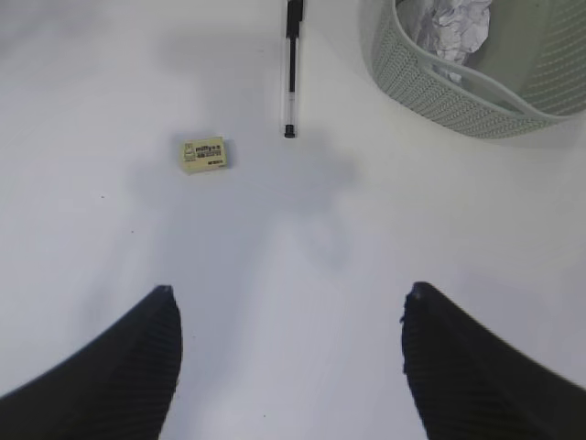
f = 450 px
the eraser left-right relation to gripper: Left
